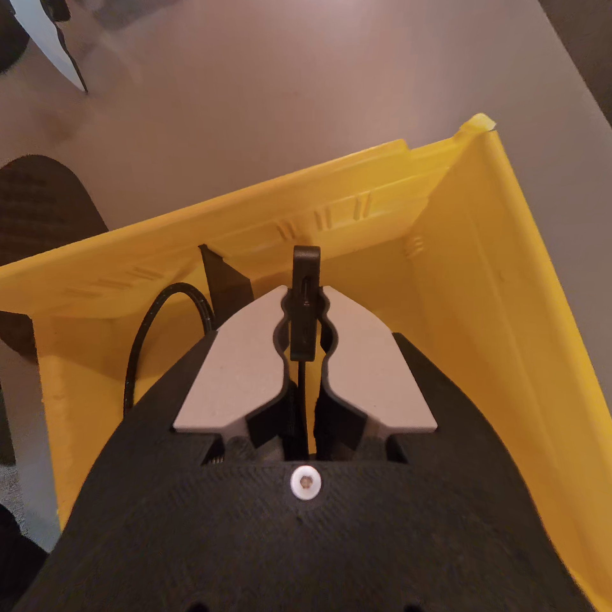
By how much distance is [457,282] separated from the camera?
0.150 m

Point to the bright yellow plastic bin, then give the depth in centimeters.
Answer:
(480, 298), 13.4 centimeters

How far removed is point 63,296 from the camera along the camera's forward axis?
0.164 meters

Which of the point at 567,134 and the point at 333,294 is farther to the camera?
the point at 567,134

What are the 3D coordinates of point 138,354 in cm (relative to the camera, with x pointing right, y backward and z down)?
(-14.2, -21.6, 4.1)

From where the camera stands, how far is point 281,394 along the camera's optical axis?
0.072 meters

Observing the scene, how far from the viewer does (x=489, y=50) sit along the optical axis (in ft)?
0.707

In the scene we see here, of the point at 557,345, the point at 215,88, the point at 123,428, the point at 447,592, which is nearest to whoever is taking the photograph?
the point at 447,592

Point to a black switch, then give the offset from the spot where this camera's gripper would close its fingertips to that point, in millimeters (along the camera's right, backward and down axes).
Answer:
[305,298], offset (0, 6, 4)

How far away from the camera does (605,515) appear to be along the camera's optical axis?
9.8cm

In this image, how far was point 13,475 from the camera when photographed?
229mm

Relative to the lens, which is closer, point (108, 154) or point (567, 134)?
point (567, 134)

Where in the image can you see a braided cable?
[151,314]

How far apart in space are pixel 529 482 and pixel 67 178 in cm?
41.5

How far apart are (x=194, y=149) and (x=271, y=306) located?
216 millimetres

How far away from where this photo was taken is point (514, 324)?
11.8 centimetres

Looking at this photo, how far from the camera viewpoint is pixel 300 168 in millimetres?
226

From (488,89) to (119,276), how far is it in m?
0.316

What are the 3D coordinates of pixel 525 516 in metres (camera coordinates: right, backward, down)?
(0.042, -0.049, 0.040)

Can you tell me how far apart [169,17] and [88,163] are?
167mm
